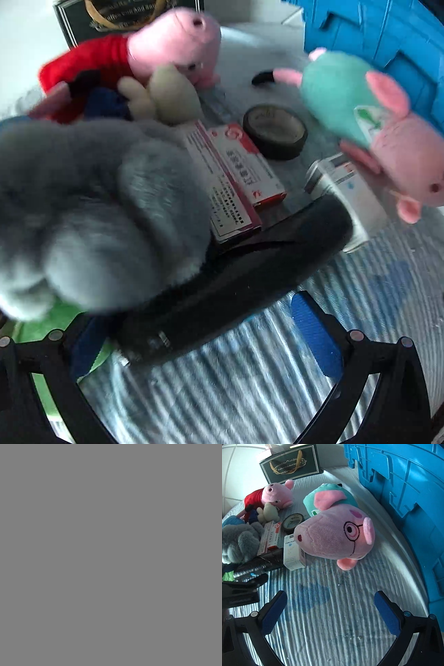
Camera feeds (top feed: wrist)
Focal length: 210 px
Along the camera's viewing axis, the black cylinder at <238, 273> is ninety-three millimetres out.
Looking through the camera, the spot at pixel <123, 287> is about sixty-four millimetres away.
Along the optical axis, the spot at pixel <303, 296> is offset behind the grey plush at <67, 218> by forty millimetres.
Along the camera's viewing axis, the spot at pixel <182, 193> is seventy-seven millimetres out.
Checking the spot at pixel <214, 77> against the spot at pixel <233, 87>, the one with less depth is the spot at pixel <214, 77>.
